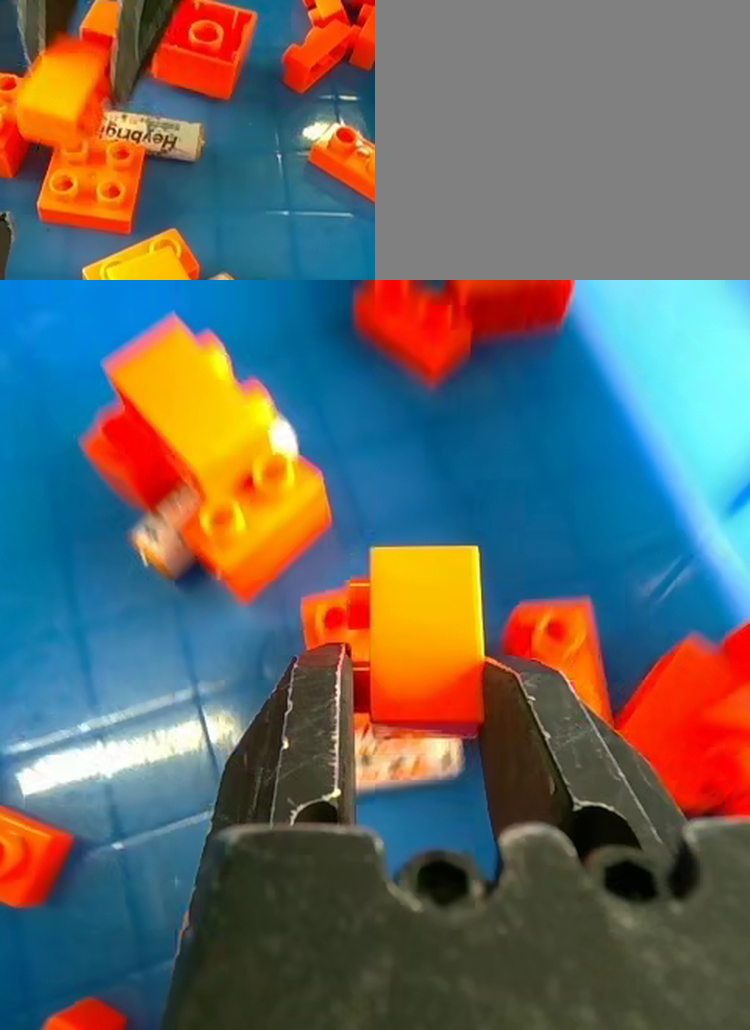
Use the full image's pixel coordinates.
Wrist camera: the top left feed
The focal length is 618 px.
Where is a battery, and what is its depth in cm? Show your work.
Pixel: (154, 137)
Endpoints: (149, 154), (154, 117)
Apparent size = √((154 − 149)² + (154 − 117)²) = 37 px
True size ≈ 1.3 cm
Depth = focal length × true size / apparent size = 618 × 1.3 / 37 = 21.7 cm
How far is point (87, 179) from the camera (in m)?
0.201
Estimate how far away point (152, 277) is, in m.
0.158
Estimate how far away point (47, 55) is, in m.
0.182
